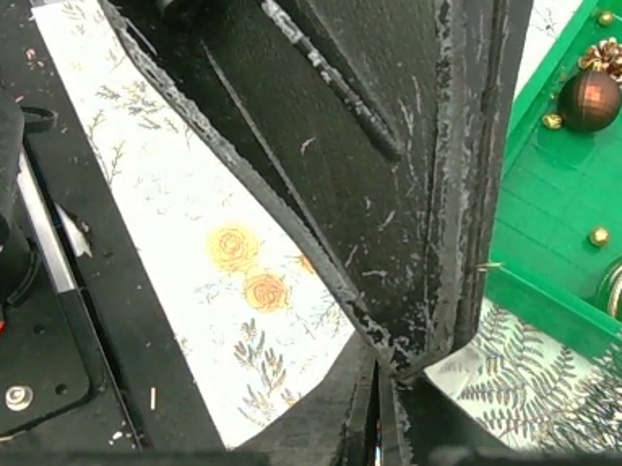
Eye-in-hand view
(1) For the surface at (359,34) and the surface at (57,122), whose distance to the camera is larger?
Solution: surface at (57,122)
(2) What is the depth value of the surface at (505,369)? Give it in millimetres. Leave out the unit.
Solution: 395
(3) hey which is further back, the surface at (116,155) or the surface at (207,434)
Solution: surface at (116,155)
(4) What is the depth separation between the surface at (380,294) and the surface at (207,310), the farther of the two? Give it in millimetres. Leave out the unit.
Solution: 302
